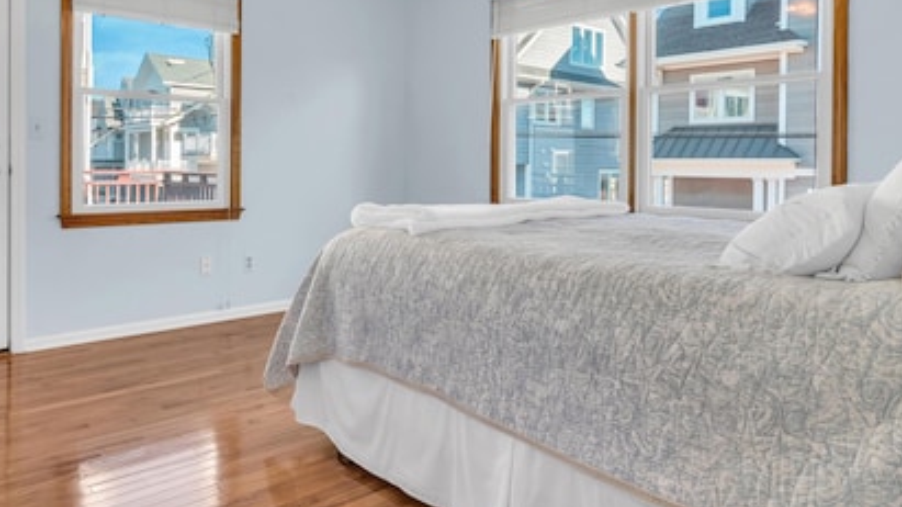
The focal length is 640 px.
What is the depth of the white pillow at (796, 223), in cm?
126.6
